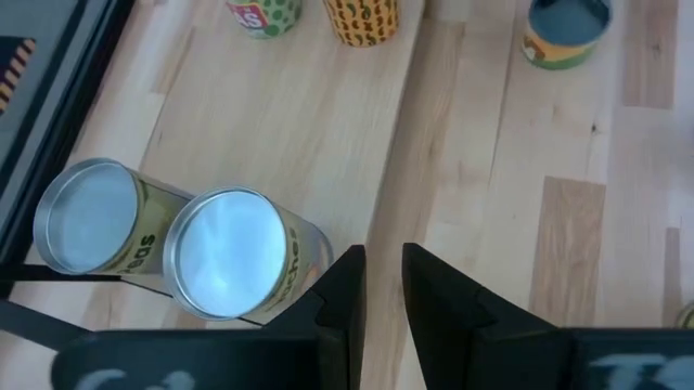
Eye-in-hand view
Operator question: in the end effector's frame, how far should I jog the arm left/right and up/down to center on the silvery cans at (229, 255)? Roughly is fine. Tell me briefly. Shift 7cm left and 3cm down.
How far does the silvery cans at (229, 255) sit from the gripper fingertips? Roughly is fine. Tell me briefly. 10cm in a straight line.
